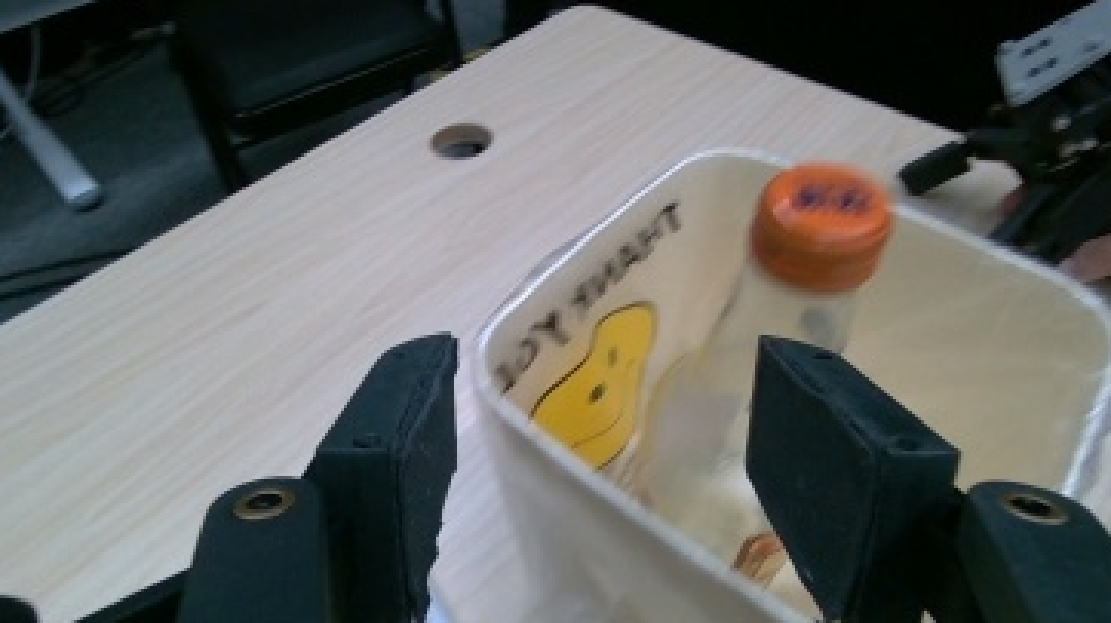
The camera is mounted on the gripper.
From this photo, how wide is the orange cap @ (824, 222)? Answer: about 3 cm
